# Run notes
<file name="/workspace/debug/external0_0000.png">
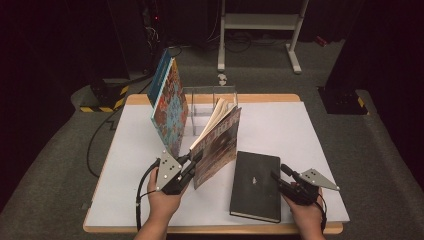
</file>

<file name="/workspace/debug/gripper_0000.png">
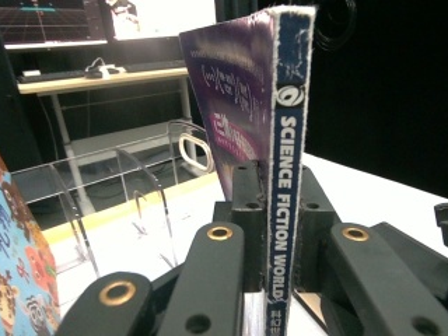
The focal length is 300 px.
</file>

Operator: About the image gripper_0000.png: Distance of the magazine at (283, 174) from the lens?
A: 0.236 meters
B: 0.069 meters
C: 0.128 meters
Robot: B: 0.069 meters
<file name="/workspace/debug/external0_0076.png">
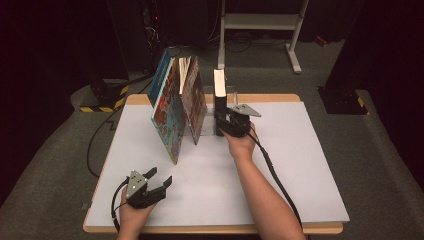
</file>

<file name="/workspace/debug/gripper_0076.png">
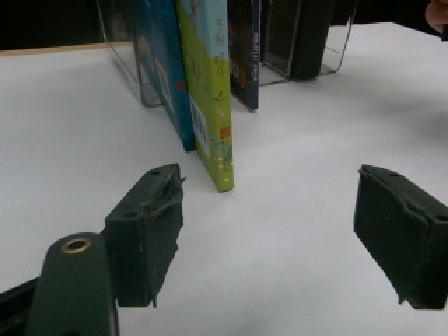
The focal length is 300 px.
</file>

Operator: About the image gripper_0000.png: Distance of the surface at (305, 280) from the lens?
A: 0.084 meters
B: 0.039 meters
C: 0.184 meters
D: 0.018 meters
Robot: A: 0.084 meters
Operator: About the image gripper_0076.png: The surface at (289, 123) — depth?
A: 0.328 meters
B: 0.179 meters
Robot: A: 0.328 meters
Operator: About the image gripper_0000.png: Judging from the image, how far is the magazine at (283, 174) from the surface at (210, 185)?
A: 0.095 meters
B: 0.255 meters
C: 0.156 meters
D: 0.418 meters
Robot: D: 0.418 meters
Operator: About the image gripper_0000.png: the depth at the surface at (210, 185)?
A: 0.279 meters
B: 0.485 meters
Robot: B: 0.485 meters
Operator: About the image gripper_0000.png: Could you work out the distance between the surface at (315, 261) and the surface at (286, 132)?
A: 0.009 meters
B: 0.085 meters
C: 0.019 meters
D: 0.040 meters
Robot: D: 0.040 meters
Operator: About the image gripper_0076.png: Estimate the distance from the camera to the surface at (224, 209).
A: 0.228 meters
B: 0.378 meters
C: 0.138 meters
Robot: A: 0.228 meters
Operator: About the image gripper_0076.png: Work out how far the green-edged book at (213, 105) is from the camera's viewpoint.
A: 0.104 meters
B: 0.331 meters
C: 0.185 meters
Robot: C: 0.185 meters
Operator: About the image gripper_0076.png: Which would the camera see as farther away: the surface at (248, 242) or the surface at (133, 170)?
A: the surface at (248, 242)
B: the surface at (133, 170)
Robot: B: the surface at (133, 170)
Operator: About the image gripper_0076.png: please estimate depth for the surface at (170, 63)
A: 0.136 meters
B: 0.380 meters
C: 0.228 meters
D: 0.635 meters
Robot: C: 0.228 meters
